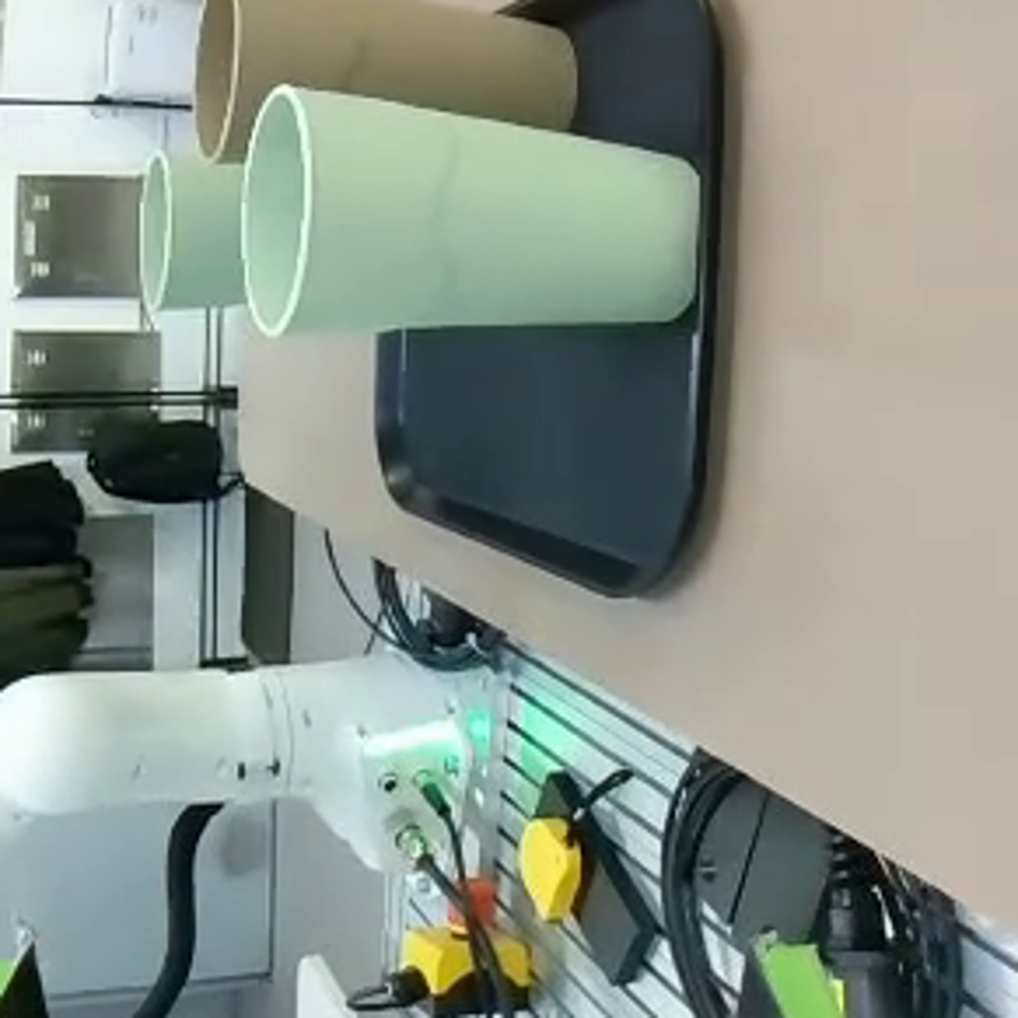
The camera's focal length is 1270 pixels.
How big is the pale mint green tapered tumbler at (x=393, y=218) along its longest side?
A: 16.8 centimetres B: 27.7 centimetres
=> A
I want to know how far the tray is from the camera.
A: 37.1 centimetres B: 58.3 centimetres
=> B
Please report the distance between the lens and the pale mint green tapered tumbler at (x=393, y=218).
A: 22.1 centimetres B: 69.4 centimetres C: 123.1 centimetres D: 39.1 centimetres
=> D
